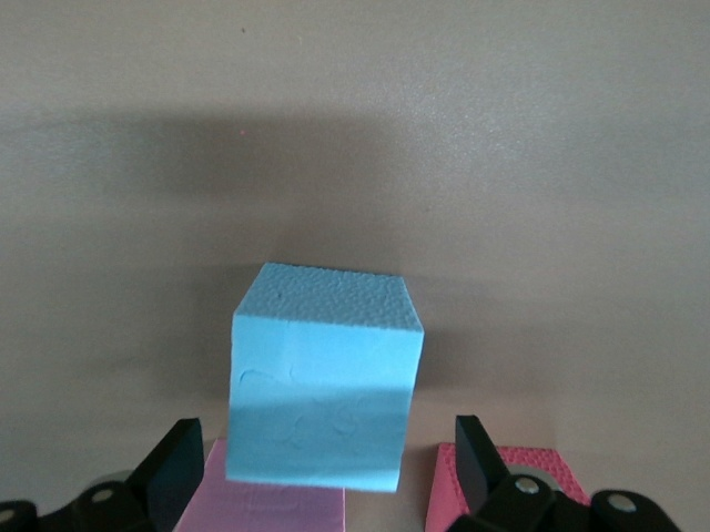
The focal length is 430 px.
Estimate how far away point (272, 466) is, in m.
0.144
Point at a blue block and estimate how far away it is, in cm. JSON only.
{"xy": [326, 340], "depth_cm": 13.4}
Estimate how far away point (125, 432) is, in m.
0.205
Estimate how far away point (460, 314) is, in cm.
19.1
